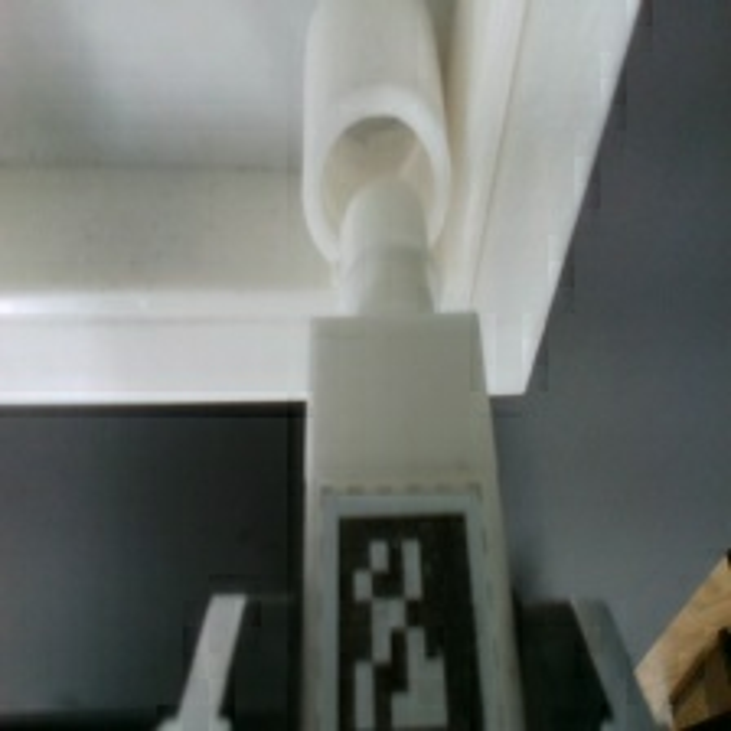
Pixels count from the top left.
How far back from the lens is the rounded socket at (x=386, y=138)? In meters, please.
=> 0.129 meters
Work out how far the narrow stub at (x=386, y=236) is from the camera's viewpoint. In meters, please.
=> 0.092 meters
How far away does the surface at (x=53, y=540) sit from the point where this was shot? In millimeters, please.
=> 244 millimeters
